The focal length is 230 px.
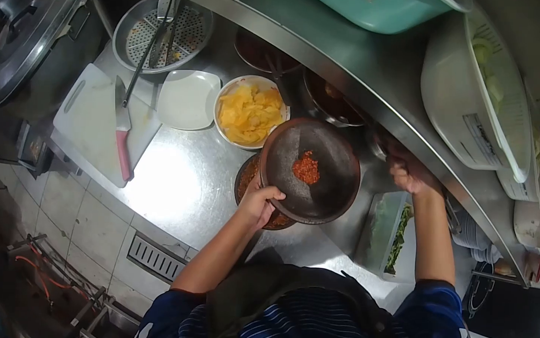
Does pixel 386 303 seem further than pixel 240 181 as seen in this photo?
Yes

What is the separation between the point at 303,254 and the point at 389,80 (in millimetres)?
474

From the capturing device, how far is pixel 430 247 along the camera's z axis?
1.024 ft

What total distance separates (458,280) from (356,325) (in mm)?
1008

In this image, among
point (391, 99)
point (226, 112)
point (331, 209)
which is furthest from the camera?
point (226, 112)

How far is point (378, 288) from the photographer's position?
603 mm

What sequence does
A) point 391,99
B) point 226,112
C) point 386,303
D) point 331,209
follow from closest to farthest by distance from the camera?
point 391,99
point 331,209
point 226,112
point 386,303

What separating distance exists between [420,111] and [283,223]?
1.273ft

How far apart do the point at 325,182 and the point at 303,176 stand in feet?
0.155

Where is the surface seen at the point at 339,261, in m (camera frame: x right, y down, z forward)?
(0.185, 0.256, 0.572)

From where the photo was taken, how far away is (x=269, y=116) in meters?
0.490

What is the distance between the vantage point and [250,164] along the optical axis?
0.510 metres

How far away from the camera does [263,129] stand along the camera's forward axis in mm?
521

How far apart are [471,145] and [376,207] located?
0.451 meters

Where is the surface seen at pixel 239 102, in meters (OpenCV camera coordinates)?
(-0.068, -0.145, 0.484)

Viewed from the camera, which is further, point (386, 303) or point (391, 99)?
point (386, 303)

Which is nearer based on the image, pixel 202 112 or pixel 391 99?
pixel 391 99

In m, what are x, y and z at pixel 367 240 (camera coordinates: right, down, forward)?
(0.256, 0.193, 0.553)

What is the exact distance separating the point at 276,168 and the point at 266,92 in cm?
21.0

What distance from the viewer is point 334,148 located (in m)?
0.453

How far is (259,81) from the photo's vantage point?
520 mm

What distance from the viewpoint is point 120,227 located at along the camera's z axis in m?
1.302

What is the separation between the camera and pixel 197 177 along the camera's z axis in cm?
51.0
